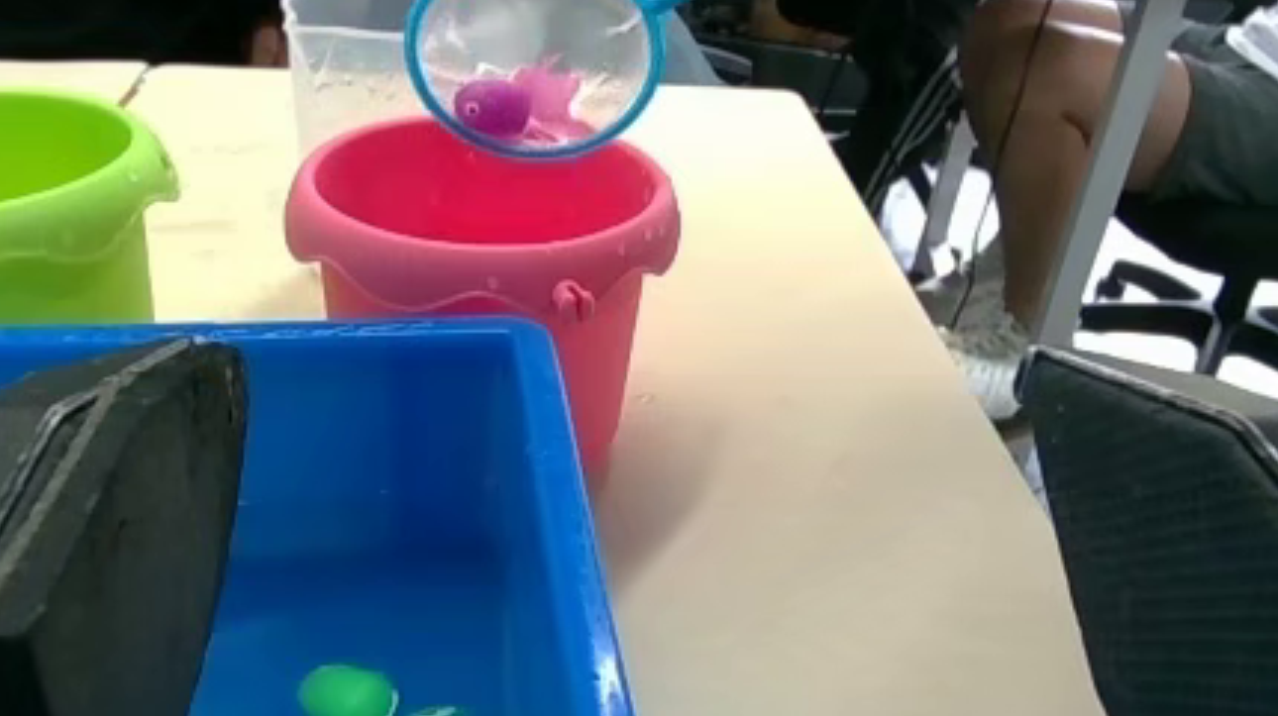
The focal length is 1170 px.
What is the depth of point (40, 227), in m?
0.311
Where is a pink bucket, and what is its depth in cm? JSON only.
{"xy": [396, 248], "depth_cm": 29.9}
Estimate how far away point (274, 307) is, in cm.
42.9
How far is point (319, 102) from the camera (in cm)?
40.0
